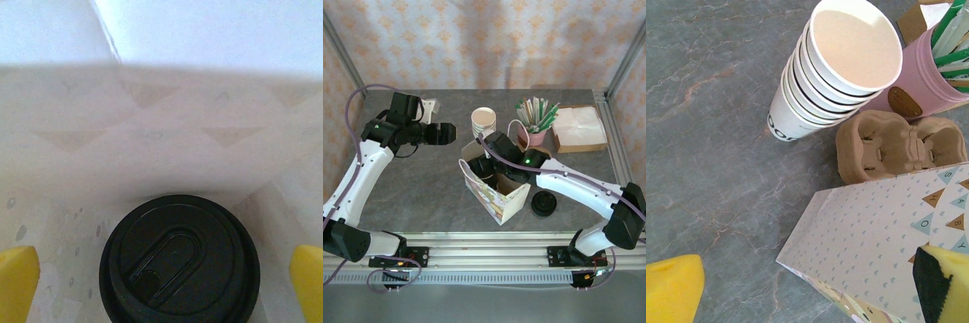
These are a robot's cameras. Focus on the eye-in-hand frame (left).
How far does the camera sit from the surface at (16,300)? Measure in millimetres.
81 millimetres

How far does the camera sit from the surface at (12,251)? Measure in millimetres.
84 millimetres

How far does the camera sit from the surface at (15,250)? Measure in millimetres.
84 millimetres

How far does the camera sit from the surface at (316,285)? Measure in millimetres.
79 millimetres

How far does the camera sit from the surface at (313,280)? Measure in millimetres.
80 millimetres

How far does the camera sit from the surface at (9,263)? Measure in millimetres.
77 millimetres

